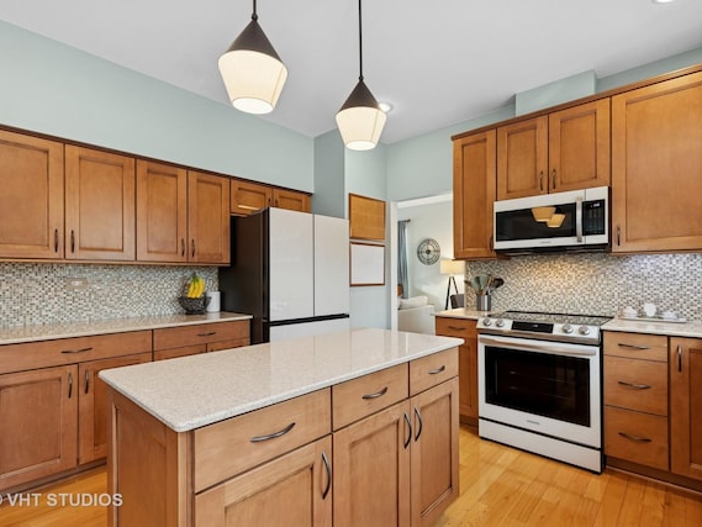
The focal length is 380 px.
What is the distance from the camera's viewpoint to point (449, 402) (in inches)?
73.6

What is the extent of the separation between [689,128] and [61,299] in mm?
4316

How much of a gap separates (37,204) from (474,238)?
322cm

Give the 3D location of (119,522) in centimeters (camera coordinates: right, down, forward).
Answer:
(-78, 87, 124)

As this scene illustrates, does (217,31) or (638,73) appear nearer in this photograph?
(217,31)

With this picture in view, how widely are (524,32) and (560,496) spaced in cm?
280

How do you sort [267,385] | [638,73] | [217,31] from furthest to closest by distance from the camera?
1. [638,73]
2. [217,31]
3. [267,385]

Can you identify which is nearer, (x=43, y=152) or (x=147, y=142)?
(x=43, y=152)

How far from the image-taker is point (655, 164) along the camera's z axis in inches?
97.8

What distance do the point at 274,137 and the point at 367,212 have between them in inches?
49.6

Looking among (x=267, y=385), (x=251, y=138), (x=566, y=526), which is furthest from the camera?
(x=251, y=138)

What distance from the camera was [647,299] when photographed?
2748mm

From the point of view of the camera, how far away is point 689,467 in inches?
85.4

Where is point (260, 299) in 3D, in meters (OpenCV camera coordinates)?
(-0.75, 0.30, 3.11)

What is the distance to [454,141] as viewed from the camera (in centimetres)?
342

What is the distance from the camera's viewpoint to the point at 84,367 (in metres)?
2.28

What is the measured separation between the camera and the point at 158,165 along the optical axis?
2973 mm

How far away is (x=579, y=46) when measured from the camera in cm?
257

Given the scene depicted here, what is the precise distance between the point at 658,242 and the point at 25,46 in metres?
4.26

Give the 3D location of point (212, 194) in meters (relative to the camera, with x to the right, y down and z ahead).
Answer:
(-1.23, -0.61, 3.31)

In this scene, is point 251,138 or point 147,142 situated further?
point 251,138

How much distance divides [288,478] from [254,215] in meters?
2.42

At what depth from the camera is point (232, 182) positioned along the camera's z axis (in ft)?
11.3
